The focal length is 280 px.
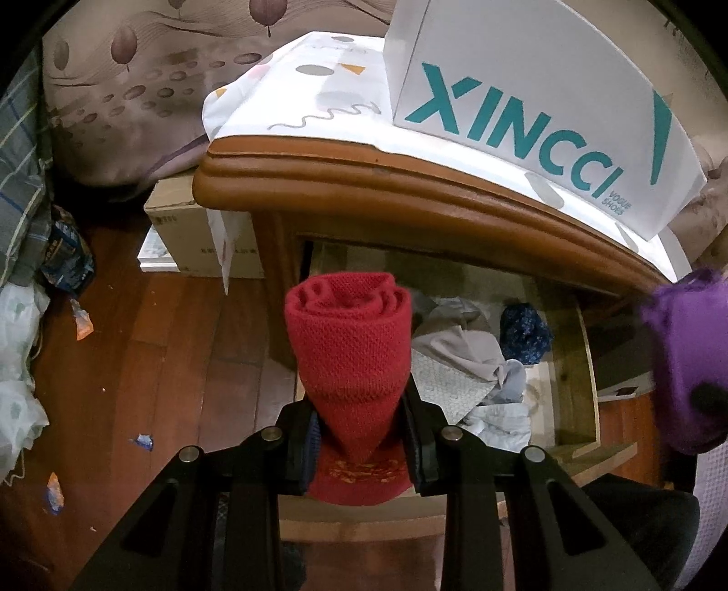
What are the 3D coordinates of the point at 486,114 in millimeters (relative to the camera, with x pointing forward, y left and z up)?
(117, -68, 107)

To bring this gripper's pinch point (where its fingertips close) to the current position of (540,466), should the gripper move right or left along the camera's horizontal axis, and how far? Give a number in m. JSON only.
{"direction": "right", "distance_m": 0.050}

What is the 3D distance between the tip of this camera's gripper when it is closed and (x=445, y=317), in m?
0.144

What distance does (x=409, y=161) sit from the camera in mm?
117

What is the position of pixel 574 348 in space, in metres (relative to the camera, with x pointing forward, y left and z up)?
(0.309, -0.295, -0.055)

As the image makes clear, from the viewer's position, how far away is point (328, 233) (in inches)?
7.60

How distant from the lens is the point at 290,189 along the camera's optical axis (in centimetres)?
11.5

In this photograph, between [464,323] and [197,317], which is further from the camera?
[197,317]

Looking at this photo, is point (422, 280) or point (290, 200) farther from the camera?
point (422, 280)

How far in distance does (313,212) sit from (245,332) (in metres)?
0.498

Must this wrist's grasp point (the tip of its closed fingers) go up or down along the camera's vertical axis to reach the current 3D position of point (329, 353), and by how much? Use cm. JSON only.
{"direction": "up", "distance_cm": 2.2}

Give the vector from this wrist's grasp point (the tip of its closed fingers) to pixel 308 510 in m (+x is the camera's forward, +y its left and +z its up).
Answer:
(0.015, 0.035, -0.096)

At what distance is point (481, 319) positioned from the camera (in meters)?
0.247

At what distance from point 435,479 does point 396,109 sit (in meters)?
0.165

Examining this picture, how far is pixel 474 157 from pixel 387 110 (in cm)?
6.0

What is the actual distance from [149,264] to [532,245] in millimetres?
761

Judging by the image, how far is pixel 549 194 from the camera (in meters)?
0.135

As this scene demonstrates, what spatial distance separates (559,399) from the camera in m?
0.320

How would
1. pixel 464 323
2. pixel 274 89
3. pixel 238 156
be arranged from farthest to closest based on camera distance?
pixel 464 323, pixel 274 89, pixel 238 156

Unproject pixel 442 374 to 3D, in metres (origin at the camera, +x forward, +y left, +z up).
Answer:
(0.249, -0.073, -0.061)

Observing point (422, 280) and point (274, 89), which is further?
point (422, 280)

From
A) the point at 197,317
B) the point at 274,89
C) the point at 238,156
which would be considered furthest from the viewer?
the point at 197,317

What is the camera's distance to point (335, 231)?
18.9 centimetres

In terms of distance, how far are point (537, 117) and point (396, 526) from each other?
256mm

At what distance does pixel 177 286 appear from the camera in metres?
0.569

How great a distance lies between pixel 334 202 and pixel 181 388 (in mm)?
552

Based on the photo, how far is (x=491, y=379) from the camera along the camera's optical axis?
246mm
